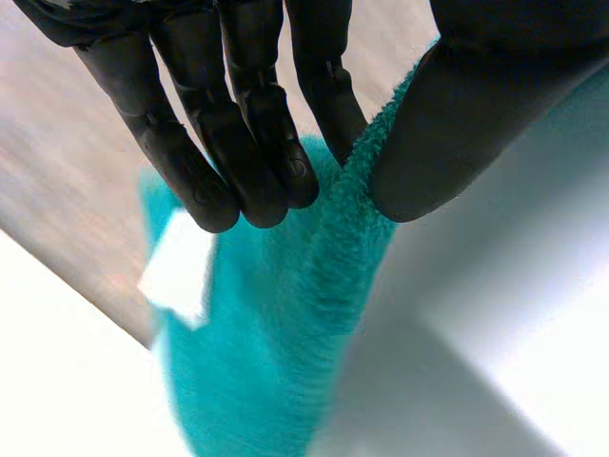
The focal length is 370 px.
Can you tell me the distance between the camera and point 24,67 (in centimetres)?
51.8

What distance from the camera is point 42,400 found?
429mm

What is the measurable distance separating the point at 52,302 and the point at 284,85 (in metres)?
0.49

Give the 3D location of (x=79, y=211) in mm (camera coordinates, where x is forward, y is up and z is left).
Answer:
(585, 31, 356)

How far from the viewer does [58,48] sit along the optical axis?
52.2 centimetres

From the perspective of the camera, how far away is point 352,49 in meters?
0.62

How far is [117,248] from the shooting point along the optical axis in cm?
61.4

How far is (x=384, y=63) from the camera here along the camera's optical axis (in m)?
0.64

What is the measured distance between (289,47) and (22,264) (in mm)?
527

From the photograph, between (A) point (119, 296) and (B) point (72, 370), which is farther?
(A) point (119, 296)

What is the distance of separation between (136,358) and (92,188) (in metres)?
0.28

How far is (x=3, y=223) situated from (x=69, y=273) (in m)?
0.12

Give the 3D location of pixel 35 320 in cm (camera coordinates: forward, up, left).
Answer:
(50.1, -12.0, 36.5)

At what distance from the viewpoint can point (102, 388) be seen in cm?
50.5

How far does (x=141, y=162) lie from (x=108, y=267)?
18.5cm

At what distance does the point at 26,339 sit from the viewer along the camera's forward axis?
46.7 centimetres

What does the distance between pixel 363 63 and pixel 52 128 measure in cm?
49.4

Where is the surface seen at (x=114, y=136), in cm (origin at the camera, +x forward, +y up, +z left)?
(56.8, 14.6, 29.2)

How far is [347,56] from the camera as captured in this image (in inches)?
24.33
